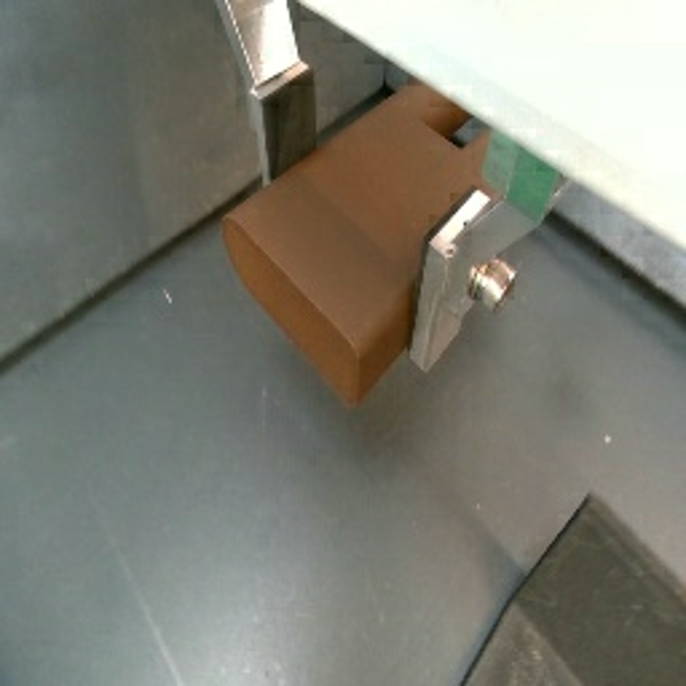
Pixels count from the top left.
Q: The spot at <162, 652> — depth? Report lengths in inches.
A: 5.9 inches
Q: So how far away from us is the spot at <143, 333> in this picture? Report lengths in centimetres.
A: 21.0 centimetres
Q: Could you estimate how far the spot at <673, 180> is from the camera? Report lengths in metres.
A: 0.056 metres
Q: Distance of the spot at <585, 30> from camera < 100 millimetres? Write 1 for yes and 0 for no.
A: 1
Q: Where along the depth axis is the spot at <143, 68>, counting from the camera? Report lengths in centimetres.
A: 21.4 centimetres
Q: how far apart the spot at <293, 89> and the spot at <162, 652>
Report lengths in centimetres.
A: 15.7 centimetres
